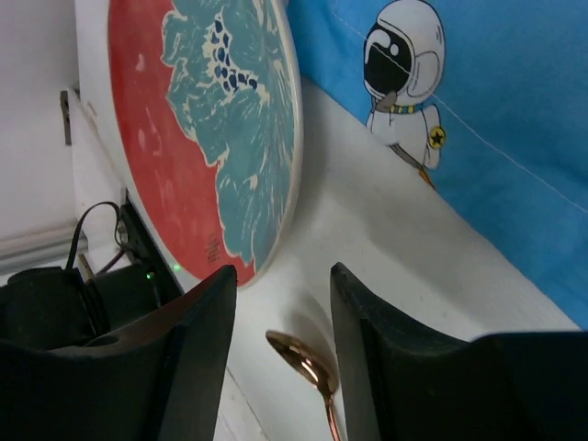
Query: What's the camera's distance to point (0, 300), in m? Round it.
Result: 0.30 m.
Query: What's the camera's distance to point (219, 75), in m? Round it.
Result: 0.19 m.
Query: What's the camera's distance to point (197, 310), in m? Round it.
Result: 0.09 m.
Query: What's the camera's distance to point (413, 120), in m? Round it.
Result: 0.13 m.
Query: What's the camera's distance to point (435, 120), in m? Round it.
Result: 0.12 m.
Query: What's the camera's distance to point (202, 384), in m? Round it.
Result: 0.10 m.
